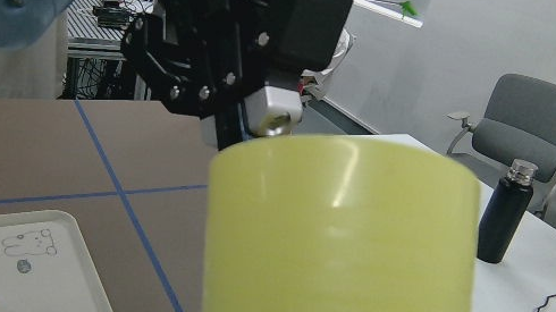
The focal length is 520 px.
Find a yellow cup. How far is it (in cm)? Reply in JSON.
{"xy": [340, 237], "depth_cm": 10.4}
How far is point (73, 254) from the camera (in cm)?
71.4
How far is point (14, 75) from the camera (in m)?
1.673
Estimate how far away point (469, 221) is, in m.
0.119
